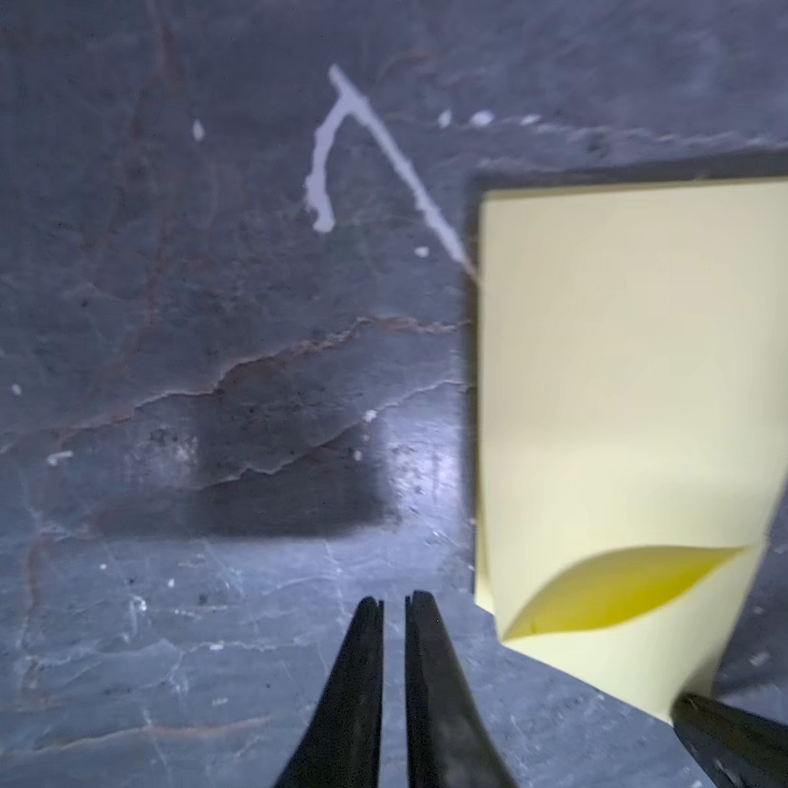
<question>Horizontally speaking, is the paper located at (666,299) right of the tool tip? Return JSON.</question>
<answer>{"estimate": true}</answer>
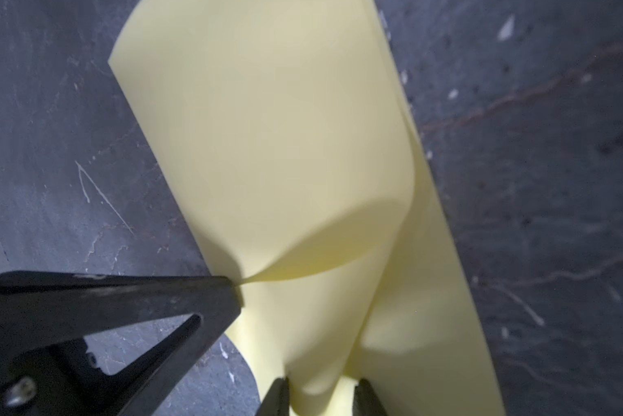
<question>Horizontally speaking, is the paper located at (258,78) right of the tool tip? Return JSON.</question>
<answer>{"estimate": false}</answer>
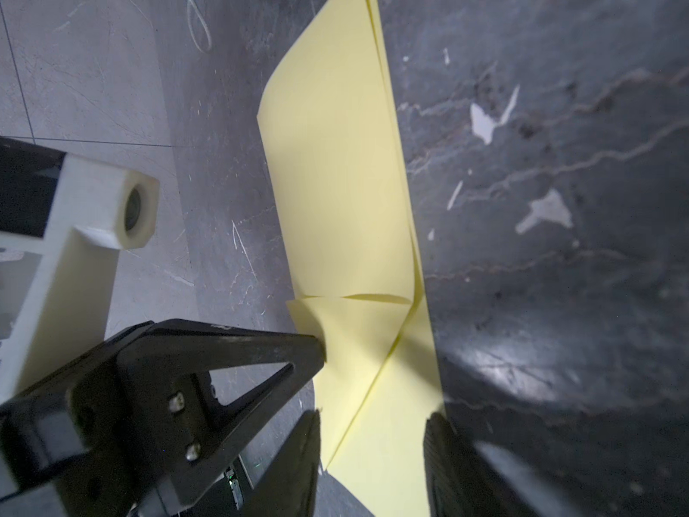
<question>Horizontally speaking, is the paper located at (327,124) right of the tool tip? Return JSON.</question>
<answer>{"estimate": false}</answer>
